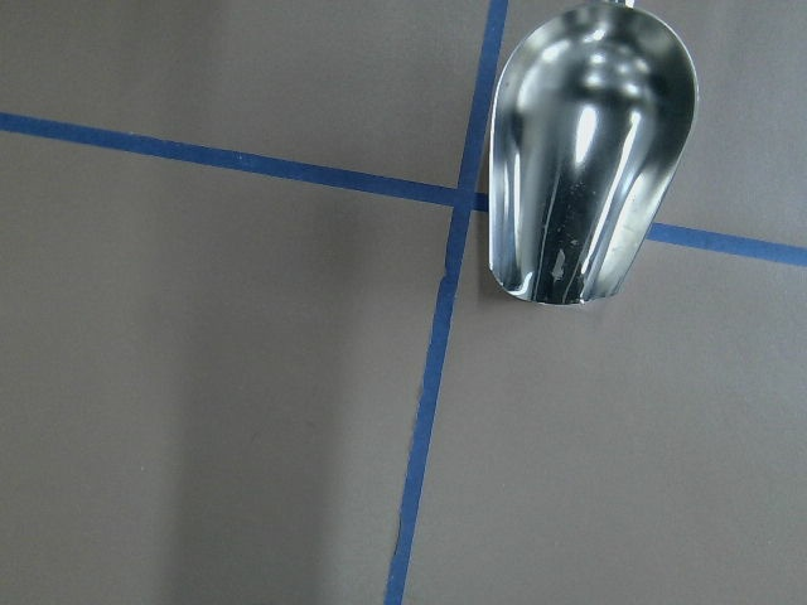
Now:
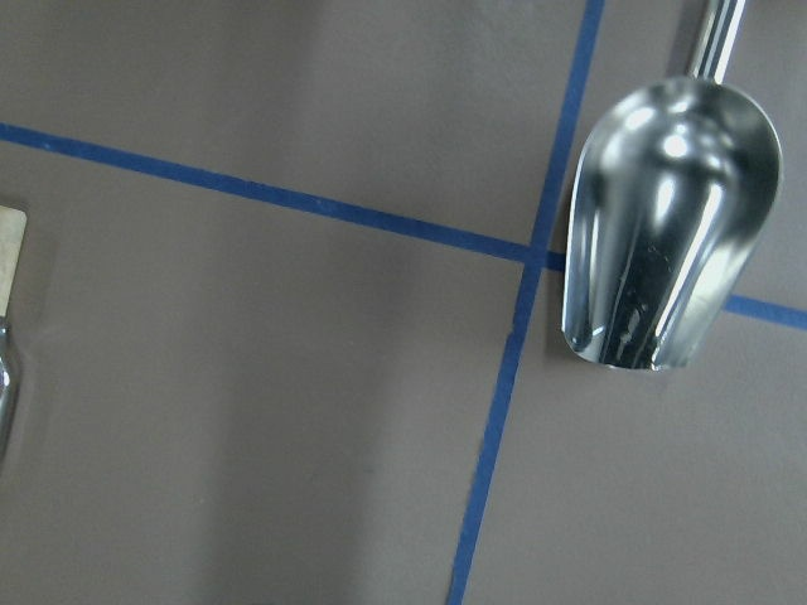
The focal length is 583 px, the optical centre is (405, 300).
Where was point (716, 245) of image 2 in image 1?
[639, 172]
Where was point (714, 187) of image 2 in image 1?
[634, 114]
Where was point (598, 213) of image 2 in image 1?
[518, 149]
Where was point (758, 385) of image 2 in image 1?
[691, 313]
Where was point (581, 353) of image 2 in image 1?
[512, 291]
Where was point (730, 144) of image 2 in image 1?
[647, 69]
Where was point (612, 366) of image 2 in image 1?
[543, 302]
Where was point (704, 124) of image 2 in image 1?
[619, 51]
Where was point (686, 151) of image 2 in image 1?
[604, 81]
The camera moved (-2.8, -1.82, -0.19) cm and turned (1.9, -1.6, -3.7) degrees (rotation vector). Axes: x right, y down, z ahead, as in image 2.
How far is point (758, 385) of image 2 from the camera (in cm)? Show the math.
In image 1: (691, 313)
Lens distortion: small
With the camera's turn undone = (691, 313) rotated by (-1.9, 1.6, 3.7) degrees = (710, 352)
Shift in x = 710 - 758 = -48 px
Pixels from centre = 710 - 405 = 305 px
Depth = (focal length * move right - pixels from centre * move ahead) / shift = (583 * (-2.8) - 305 * (-0.19)) / (-48) = (-1632.4 - (-57.95)) / (-48) = -1574.45 / (-48) = 32.8 cm
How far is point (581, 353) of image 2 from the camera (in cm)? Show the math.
In image 1: (512, 291)
Lens distortion: small
With the camera's turn undone = (512, 291) rotated by (-1.9, 1.6, 3.7) degrees = (529, 318)
Shift in x = 529 - 581 = -52 px
Pixels from centre = 529 - 405 = 124 px
Depth = (focal length * move right - pixels from centre * move ahead) / shift = (583 * (-2.8) - 124 * (-0.19)) / (-52) = (-1632.4 - (-23.56)) / (-52) = -1608.84 / (-52) = 30.9 cm
